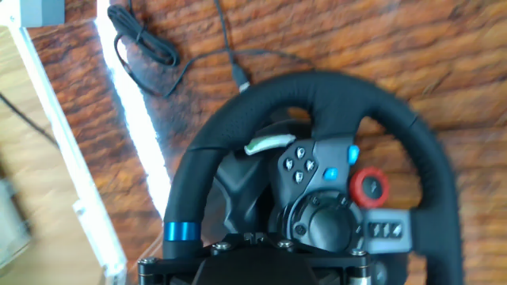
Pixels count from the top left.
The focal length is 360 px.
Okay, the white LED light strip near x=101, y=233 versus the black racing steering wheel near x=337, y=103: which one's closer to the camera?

The black racing steering wheel

